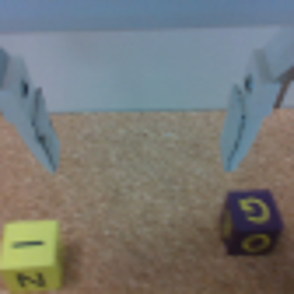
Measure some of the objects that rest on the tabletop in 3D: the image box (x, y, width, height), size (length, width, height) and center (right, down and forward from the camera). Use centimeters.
- purple cube: [220, 189, 64, 67]; [3.6, 3.5, 3.6]; [7.6, 5.8, 27.7] cm

